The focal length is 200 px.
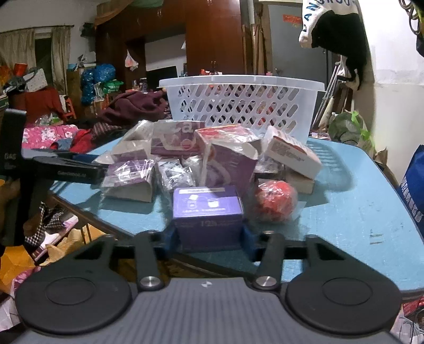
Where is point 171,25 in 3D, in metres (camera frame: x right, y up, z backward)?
(-0.557, 2.132, -2.135)

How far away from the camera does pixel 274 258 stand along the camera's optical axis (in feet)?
0.235

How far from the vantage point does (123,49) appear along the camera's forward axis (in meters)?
2.532

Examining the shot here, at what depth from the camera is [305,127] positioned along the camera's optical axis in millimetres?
281

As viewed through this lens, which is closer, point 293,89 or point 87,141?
point 293,89

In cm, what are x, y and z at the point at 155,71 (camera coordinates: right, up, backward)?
(-92.8, 176.2, -287.6)

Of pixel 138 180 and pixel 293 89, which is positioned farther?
pixel 293 89

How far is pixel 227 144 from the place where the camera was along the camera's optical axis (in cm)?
16.3

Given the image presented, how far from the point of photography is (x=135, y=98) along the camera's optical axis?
105.6cm

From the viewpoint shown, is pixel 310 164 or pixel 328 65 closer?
pixel 310 164

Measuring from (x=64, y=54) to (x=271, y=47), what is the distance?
360.0 cm

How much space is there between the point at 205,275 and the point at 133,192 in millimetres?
121

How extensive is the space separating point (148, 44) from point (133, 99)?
107.16 inches

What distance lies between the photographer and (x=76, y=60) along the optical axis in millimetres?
2638

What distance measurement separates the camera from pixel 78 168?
17.8 cm

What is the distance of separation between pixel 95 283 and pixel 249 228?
89 mm

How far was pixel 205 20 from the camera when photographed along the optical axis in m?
1.959
